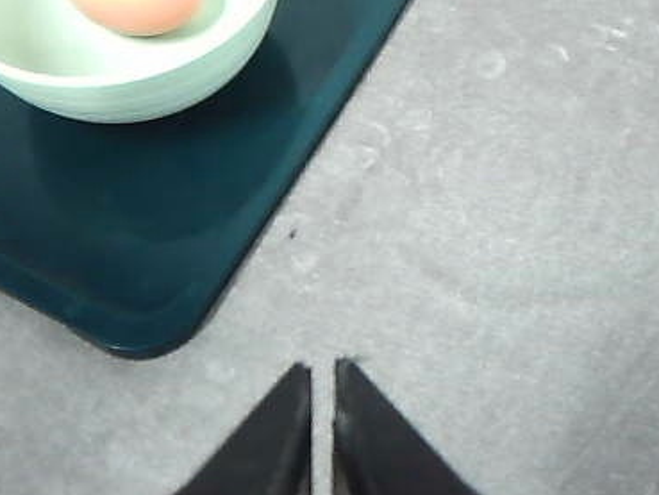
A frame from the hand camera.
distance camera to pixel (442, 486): 8.8 centimetres
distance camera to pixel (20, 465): 27.5 centimetres
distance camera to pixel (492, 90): 33.9 centimetres
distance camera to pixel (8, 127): 33.5 centimetres
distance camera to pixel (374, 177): 32.2 centimetres
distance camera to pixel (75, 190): 31.9 centimetres
